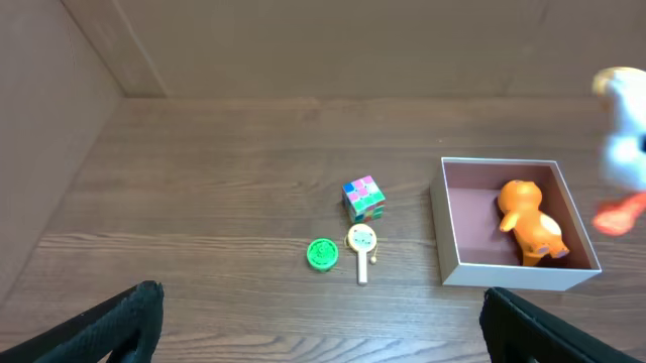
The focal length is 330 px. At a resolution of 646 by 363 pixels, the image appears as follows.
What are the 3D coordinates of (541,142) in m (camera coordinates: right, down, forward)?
(0.458, -0.085, 0.685)

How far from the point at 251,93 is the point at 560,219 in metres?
0.676

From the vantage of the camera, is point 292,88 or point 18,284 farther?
point 292,88

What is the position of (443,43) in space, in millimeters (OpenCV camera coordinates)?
(244, -285, 667)

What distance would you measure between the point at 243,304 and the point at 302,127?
0.390m

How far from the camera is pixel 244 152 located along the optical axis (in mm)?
697

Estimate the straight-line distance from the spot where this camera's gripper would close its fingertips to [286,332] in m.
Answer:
0.446

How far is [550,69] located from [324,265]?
25.47 inches

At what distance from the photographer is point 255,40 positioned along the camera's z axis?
67.5cm

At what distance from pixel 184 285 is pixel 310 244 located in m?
0.219

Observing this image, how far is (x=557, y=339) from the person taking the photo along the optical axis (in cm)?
6.5

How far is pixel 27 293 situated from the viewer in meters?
0.542

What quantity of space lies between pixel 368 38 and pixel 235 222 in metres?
0.450

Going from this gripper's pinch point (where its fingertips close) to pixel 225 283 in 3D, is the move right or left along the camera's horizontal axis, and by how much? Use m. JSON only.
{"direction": "left", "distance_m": 0.162}

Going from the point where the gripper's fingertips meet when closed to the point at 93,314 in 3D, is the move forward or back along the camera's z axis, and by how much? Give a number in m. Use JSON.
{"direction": "back", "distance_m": 0.024}

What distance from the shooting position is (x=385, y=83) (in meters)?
0.753

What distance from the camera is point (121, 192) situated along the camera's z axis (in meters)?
0.651

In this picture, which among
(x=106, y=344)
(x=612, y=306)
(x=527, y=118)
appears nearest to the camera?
(x=106, y=344)

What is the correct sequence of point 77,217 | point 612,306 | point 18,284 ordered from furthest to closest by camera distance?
1. point 77,217
2. point 18,284
3. point 612,306

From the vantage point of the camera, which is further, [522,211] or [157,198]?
[157,198]

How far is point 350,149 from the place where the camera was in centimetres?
69.3

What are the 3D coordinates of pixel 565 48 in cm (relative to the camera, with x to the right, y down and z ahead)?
(49.4, -27.5, 66.4)

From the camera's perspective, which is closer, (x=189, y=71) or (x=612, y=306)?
(x=612, y=306)

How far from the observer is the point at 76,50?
659 mm

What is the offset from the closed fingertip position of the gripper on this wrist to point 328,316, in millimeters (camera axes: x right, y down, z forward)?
(7, 172, 410)

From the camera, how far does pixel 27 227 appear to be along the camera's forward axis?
22.69 inches

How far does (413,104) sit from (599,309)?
0.509 m
